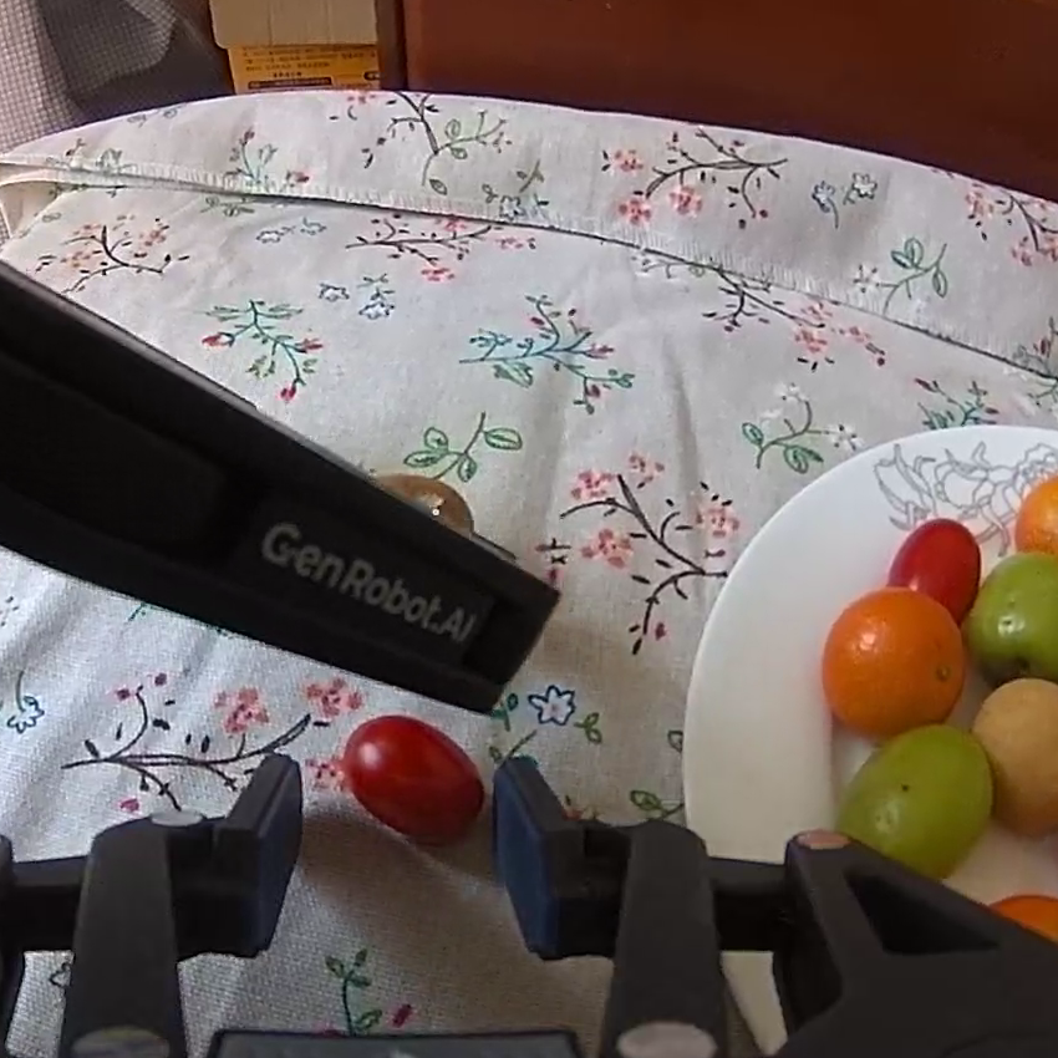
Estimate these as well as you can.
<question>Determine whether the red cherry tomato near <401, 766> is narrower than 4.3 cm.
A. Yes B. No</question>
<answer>A</answer>
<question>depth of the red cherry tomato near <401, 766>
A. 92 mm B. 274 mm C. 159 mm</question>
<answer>C</answer>
